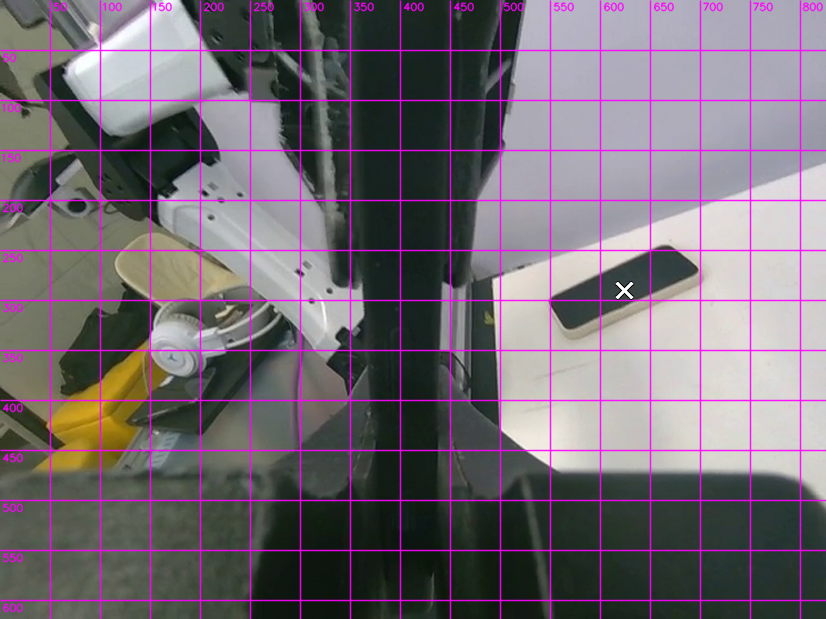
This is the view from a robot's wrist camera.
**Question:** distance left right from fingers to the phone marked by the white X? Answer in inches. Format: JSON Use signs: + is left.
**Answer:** {"left_in": -8.8}

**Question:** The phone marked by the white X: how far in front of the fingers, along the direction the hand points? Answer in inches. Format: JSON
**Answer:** {"answer_in": 10.9}

